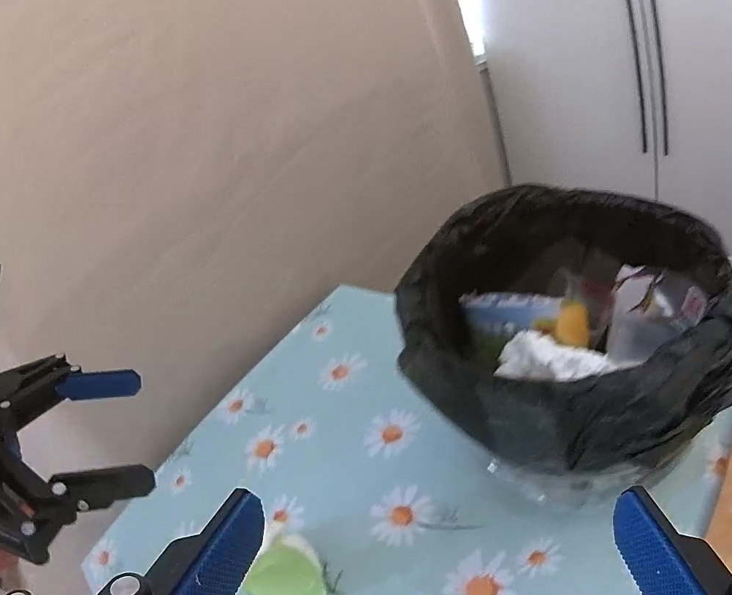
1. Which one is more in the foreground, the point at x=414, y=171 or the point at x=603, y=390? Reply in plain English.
Going with the point at x=603, y=390.
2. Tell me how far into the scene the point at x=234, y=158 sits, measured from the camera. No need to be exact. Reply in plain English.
About 61 cm from the camera.
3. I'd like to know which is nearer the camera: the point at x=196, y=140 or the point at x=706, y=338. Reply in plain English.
It looks like the point at x=706, y=338 is nearer.
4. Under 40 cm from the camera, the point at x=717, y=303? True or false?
true
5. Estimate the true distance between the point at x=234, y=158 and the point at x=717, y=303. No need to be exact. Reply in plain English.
The distance is about 60 cm.
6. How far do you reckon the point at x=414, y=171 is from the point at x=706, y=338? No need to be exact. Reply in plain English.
It comes to 75 cm.
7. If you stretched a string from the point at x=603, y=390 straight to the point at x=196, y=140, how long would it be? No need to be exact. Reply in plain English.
Looks like 58 cm.
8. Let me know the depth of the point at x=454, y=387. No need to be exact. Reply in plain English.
I'd estimate 26 cm.
